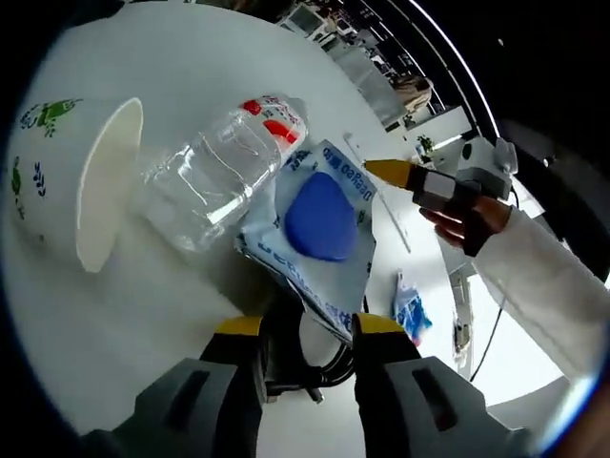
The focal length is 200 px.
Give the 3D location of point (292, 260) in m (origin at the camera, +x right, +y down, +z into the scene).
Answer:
(-0.013, 0.022, 0.134)

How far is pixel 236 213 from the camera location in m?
0.092

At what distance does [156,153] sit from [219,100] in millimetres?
90

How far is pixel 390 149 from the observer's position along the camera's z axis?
674mm

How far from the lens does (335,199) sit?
0.203 metres

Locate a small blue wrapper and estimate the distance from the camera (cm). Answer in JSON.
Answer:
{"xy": [410, 313], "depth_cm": 28.8}

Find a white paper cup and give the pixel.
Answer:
(67, 186)

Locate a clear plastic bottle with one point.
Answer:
(219, 176)

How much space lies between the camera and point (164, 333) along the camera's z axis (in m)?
0.073

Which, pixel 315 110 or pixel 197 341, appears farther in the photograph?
pixel 315 110

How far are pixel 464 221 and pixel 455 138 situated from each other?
6.400 metres

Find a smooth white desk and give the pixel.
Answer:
(143,353)

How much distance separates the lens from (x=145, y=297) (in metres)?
0.072

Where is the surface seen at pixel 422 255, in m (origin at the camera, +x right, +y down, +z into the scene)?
(0.335, 0.085, 0.537)

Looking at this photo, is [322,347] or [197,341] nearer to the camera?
[197,341]

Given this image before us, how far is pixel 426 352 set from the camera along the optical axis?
37.6cm

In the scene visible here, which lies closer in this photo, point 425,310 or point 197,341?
point 197,341

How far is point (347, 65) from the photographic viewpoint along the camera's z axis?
754 mm

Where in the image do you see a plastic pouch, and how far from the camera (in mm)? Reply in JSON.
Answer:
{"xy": [319, 239], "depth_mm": 161}

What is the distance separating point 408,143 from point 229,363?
10.962ft

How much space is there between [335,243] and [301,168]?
0.274 ft

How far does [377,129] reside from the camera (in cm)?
65.9
